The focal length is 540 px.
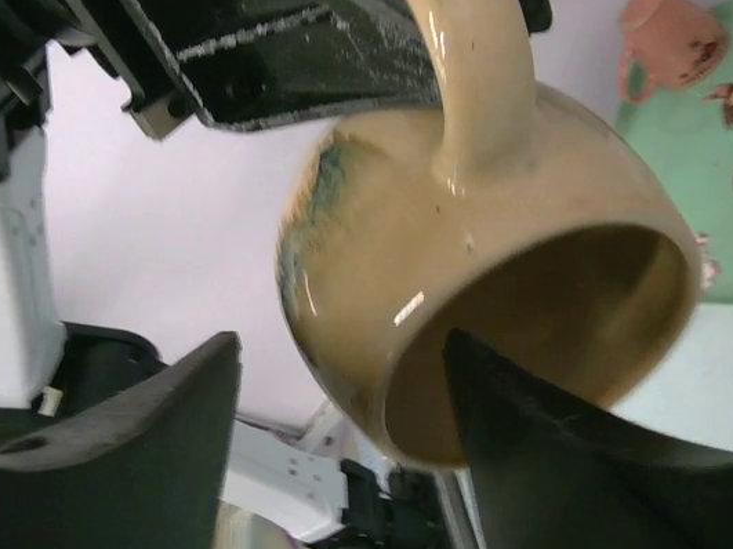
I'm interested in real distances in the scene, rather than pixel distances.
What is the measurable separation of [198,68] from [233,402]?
9.0 cm

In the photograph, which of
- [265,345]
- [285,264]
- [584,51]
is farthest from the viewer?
[265,345]

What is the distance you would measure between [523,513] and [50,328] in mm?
329

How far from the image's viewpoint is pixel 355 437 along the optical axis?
77.6cm

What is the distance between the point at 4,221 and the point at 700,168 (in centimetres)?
52.9

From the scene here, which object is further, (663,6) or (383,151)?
(663,6)

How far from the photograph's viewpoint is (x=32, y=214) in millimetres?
272

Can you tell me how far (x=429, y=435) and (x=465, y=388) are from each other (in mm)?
25

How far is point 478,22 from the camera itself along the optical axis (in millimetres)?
91

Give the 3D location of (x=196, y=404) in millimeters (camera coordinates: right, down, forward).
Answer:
(-34, 26, 106)

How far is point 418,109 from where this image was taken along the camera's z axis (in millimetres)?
122

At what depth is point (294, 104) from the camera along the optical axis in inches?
5.75

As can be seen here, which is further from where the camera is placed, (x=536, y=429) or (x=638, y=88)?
(x=638, y=88)

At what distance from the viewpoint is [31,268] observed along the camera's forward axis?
0.940 ft

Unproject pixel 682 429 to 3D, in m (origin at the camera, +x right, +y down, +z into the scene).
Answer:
(0.238, 0.117, 0.411)

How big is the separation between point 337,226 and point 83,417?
2.53 inches

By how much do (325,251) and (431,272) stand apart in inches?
1.16

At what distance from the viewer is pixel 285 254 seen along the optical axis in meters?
0.14

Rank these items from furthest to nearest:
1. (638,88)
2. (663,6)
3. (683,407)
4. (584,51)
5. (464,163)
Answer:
(584,51)
(638,88)
(663,6)
(683,407)
(464,163)

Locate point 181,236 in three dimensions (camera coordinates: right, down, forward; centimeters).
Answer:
(-23.3, -4.8, 67.0)

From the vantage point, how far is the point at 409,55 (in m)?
0.11

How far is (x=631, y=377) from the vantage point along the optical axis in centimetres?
15.0
